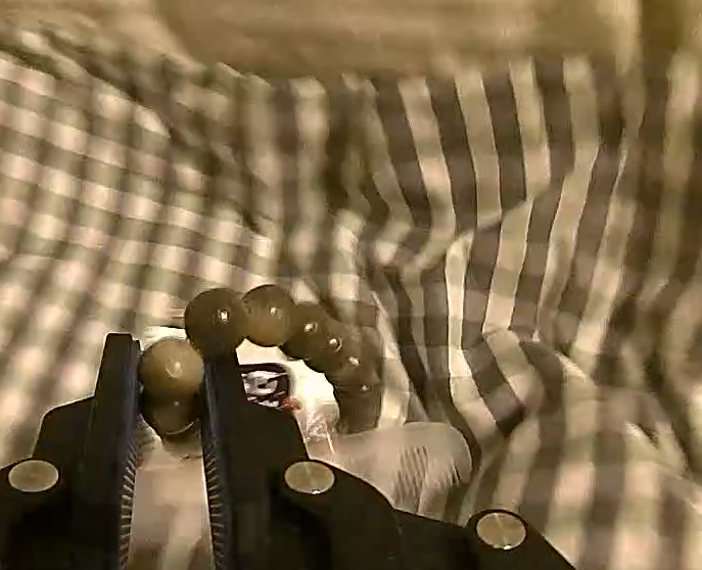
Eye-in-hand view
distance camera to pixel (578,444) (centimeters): 16
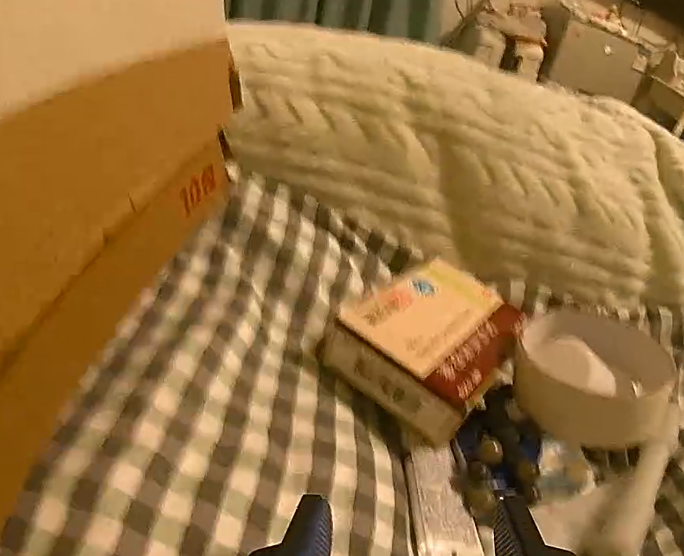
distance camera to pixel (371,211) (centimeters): 29
